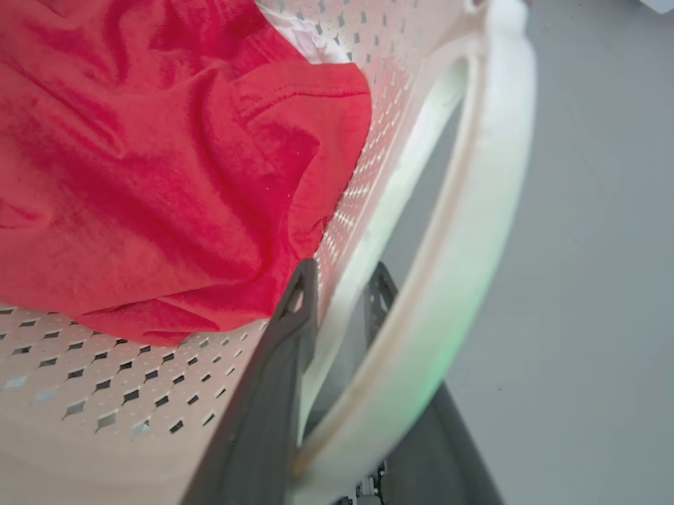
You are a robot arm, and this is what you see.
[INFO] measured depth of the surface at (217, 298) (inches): 7.4
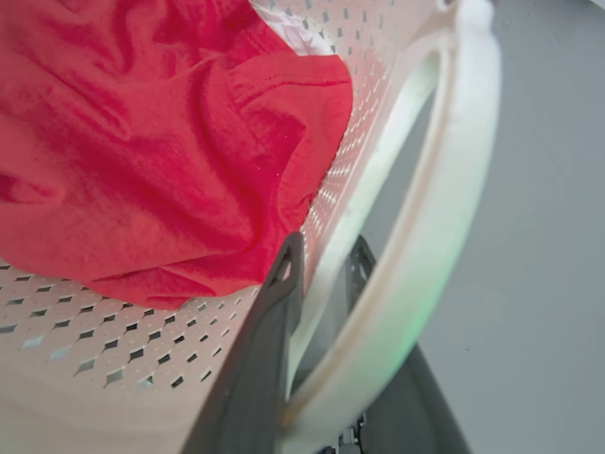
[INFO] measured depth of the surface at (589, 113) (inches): 15.4
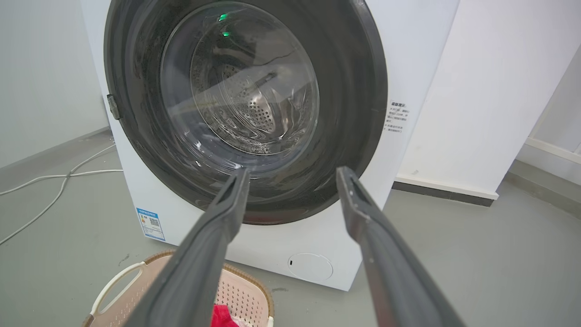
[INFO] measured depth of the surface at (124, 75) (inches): 16.1
